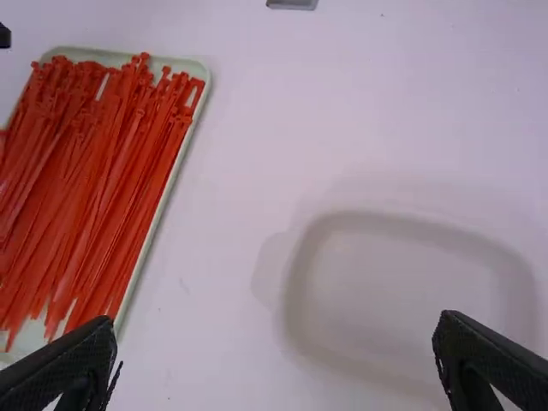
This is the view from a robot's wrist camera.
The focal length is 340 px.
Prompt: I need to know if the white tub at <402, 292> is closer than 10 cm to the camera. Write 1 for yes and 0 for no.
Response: 0

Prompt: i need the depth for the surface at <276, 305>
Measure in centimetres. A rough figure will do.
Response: 31

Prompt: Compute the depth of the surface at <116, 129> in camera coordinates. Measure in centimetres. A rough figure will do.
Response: 39

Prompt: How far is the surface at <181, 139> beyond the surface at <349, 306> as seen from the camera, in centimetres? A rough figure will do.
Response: 7

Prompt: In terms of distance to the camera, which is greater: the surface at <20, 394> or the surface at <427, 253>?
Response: surface at <427, 253>

